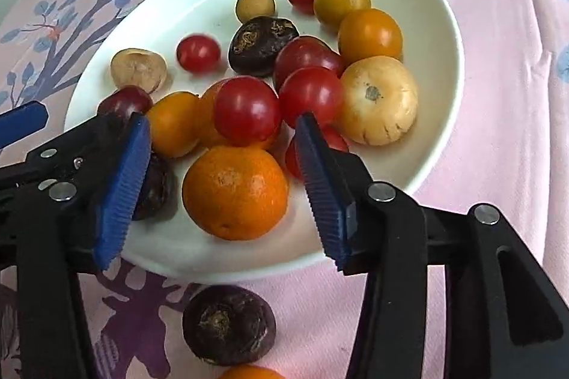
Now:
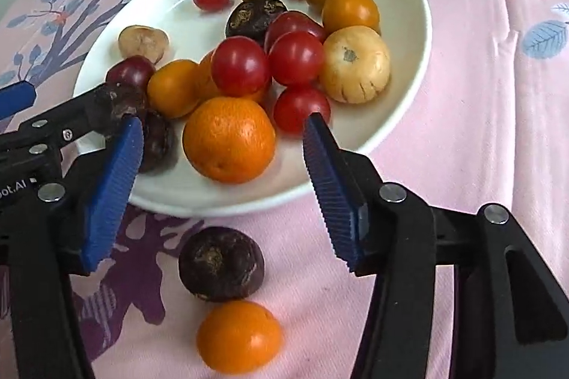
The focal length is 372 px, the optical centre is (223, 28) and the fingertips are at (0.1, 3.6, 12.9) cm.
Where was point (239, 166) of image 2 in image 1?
[247, 226]
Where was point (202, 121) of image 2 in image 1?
[204, 176]
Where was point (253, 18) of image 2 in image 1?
[260, 42]
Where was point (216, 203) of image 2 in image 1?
[222, 268]
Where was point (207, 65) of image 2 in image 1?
[209, 104]
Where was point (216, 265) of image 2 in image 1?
[222, 329]
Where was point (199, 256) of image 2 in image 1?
[205, 319]
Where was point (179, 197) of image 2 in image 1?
[181, 258]
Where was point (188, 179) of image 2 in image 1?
[191, 235]
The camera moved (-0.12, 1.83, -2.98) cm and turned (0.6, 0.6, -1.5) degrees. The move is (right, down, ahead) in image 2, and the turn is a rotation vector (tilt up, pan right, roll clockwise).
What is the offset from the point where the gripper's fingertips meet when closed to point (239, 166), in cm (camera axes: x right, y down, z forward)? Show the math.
Match in image 1: (247, 226)
Lens distortion: too large to triangulate
Depth by eye ≈ 16.8 cm
Right of the camera ≈ 0.7 cm
Down from the camera ≈ 6.5 cm
Offset = (right, down, depth) - fingertips = (0.7, 6.5, 16.8) - (0.1, 3.6, 12.9) = (0.6, 2.9, 3.9) cm
Is that point where the fingertips would close? no
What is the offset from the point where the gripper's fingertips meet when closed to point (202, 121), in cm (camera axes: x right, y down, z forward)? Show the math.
Match in image 1: (204, 176)
Lens distortion: too large to triangulate
Depth by eye ≈ 17.6 cm
Right of the camera = (x - centre x) * depth / focal length = (202 - 223) * 17.6 / 372 = -1.0 cm
Down from the camera = (y - centre y) * depth / focal length = (121 - 28) * 17.6 / 372 = 4.4 cm
Offset = (right, down, depth) - fingertips = (-1.0, 4.4, 17.6) - (0.1, 3.6, 12.9) = (-1.1, 0.8, 4.7) cm
Is that point where the fingertips would close? no
